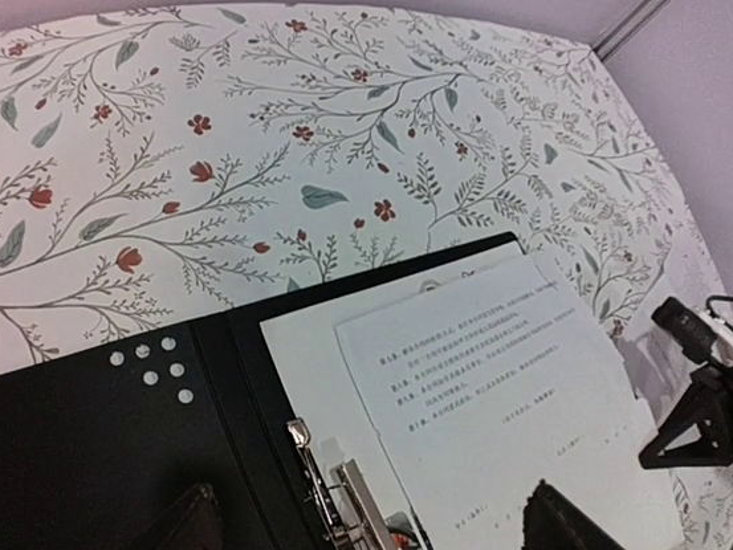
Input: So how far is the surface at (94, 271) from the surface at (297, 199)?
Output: Close to 5.3 inches.
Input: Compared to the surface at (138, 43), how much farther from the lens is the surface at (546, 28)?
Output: Something like 10.0 inches.
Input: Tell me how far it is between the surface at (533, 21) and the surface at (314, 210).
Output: Around 18.2 inches.
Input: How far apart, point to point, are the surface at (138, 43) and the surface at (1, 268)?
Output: They're about 7.9 inches apart.
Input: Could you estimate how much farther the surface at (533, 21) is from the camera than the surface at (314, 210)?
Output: 9.0 inches farther.
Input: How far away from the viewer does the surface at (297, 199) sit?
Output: Depth: 11.5 inches.
